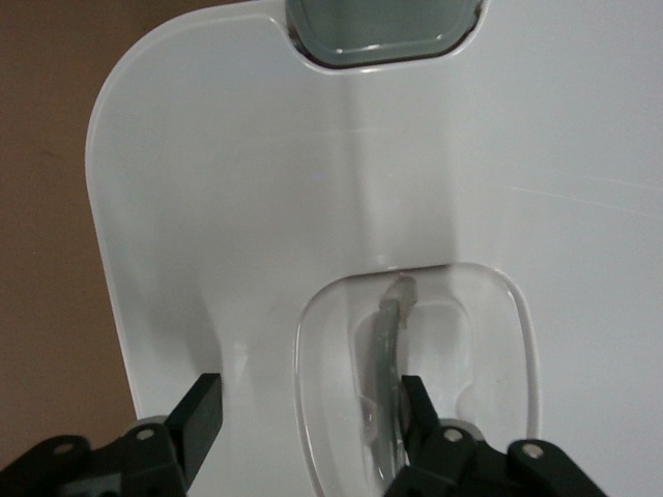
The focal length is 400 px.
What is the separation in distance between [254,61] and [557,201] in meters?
0.13

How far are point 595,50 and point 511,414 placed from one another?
14.6 centimetres

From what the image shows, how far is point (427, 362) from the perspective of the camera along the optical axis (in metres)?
0.16

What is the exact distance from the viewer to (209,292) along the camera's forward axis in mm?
165

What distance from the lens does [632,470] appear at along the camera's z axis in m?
0.18

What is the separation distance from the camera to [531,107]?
0.16 m

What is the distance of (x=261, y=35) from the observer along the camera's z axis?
150 mm

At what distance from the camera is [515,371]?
160 millimetres

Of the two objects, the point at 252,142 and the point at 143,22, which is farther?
the point at 143,22

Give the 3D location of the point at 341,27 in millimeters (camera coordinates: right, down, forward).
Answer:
(3, -86, 152)

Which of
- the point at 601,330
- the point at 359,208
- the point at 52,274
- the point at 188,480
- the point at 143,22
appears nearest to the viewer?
the point at 188,480

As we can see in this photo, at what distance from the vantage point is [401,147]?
16.1 centimetres

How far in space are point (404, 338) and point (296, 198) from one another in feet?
0.22

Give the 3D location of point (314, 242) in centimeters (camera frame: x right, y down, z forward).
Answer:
(-0.8, -0.4, 15.0)

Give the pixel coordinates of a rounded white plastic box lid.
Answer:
(260, 186)

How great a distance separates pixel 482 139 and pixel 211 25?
113mm

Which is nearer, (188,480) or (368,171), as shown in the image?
(188,480)

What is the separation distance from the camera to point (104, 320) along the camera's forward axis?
0.32 m
